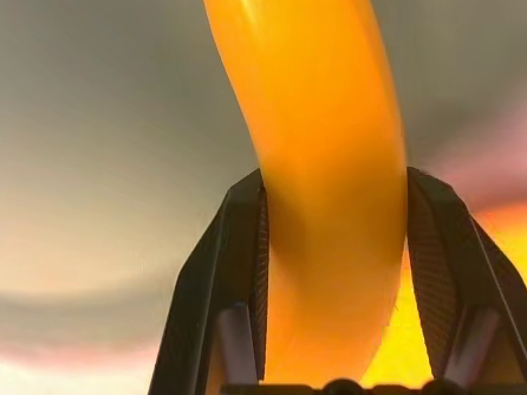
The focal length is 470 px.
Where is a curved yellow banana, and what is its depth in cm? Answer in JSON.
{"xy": [288, 7], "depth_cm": 9.0}
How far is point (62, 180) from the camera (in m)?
0.150
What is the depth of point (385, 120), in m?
0.105
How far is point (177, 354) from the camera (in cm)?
7.2
